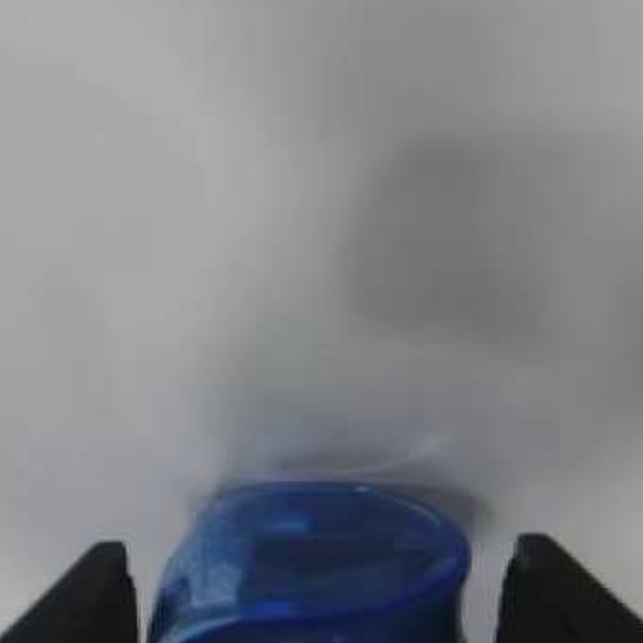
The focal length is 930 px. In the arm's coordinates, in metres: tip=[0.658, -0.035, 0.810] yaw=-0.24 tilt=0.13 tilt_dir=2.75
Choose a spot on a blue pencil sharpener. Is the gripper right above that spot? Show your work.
Blue pencil sharpener: at (312, 607)
Spot straight below the gripper: (312, 563)
Offset right in the image: about 0.002 m
Offset up in the image: about 0.005 m, ignoring height (the point only appears below the landing spot because of the viewpoint)
Image right, in the arm's axes = (cos(yaw), sin(yaw)) = (cos(-0.24), sin(-0.24)) = (0.971, -0.238)
Image up, in the arm's axes = (-sin(yaw), cos(yaw)) = (0.238, 0.971)
Move = offset right * image right + offset up * image up = 0.002 * (0.971, -0.238) + 0.005 * (0.238, 0.971) = (0.003, 0.004) m
Target = tip + move = (0.658, -0.035) + (0.003, 0.004) = (0.661, -0.031) m
Length of the move = sqrt(0.003^2 + 0.004^2) = 0.005 m
Lined up (within 0.02 m)? 0.005 < 0.02, so yes
